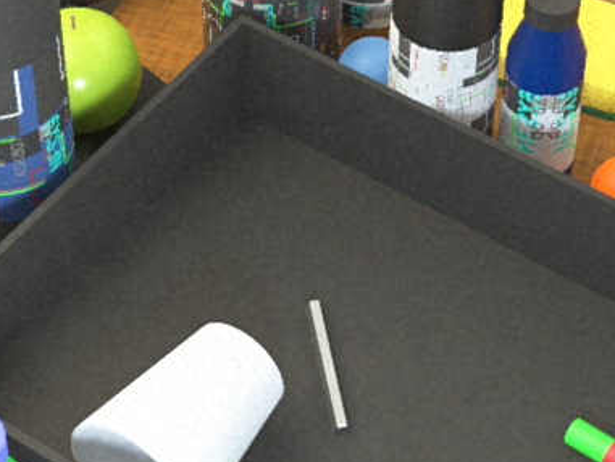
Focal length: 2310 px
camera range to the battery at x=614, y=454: 3.8 feet.
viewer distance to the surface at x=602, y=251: 4.0 feet.
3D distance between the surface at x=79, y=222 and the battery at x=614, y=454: 1.0 feet.
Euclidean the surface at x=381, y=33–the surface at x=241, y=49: 0.4 feet.
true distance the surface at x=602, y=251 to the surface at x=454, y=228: 0.3 feet.
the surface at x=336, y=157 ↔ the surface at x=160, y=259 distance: 0.4 feet.
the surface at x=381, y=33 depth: 4.6 feet.
